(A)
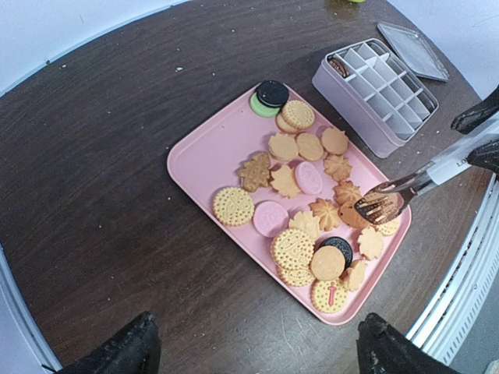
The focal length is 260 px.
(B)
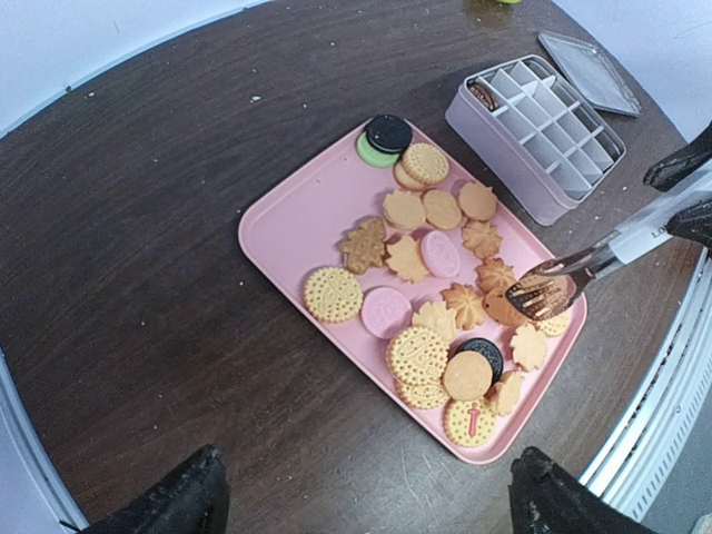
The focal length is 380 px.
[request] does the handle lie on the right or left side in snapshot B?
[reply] right
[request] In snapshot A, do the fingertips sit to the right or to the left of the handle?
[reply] left
